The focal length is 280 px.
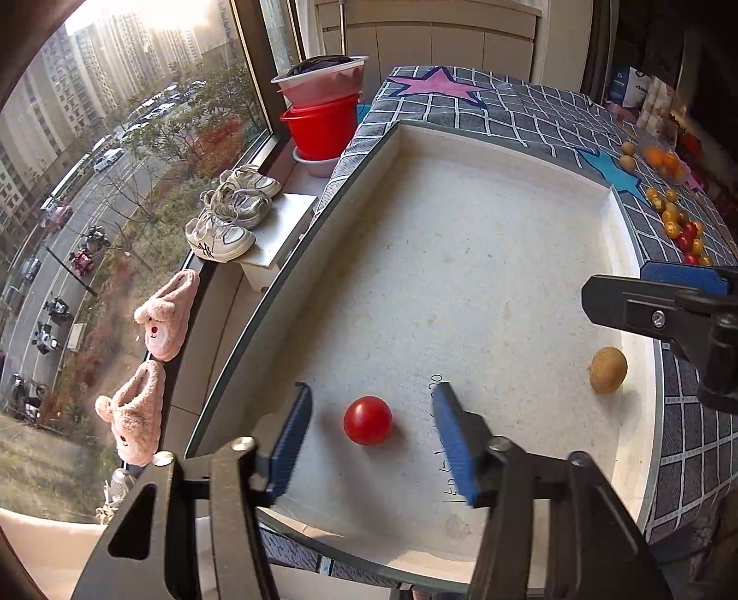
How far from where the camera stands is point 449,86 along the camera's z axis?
37.5 centimetres

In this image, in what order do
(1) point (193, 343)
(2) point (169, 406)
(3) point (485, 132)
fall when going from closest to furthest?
(3) point (485, 132) → (2) point (169, 406) → (1) point (193, 343)

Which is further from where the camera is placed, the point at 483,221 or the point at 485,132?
the point at 485,132

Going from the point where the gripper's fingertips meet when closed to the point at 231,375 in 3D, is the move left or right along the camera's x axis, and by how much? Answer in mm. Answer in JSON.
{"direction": "left", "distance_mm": 61}

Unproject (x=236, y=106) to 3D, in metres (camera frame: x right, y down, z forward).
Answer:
(-0.682, -1.048, 1.024)

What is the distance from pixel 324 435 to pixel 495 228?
6.75 inches

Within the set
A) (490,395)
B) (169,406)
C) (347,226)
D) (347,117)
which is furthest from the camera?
(347,117)

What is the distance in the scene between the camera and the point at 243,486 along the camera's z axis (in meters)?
0.059

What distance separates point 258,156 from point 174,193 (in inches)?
15.48

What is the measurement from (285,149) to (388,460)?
1.342 meters

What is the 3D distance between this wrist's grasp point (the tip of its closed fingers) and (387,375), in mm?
12

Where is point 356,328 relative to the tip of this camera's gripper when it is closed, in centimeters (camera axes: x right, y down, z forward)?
(-0.8, -2.8, 2.1)

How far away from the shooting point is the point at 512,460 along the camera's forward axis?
68mm

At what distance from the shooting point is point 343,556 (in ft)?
0.245

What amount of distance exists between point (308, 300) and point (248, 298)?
2.540 ft

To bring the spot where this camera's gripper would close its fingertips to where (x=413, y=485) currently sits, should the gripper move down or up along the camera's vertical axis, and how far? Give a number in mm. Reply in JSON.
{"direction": "down", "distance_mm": 41}

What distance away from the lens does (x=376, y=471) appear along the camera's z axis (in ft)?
0.378

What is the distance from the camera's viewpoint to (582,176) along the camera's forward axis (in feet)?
0.586

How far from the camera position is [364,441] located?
0.110 m

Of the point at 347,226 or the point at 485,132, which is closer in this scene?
the point at 347,226

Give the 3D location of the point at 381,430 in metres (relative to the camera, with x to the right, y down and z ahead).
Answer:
(0.004, 0.047, 0.110)

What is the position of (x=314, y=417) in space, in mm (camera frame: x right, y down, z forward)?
(-28, 49, 130)

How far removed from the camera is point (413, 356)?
0.464 feet

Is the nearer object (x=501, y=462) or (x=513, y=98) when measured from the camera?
(x=501, y=462)

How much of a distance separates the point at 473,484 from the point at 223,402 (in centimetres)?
10.4

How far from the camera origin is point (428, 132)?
21.3 cm

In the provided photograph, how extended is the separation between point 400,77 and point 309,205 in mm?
450
